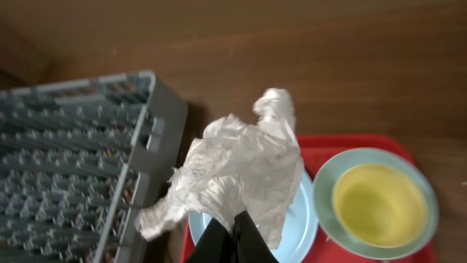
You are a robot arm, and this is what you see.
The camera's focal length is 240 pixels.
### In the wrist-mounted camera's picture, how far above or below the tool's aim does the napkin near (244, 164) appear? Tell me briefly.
Target offset 0.3 inches up.

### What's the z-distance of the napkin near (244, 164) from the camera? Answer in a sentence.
I'd say 4.6 inches.

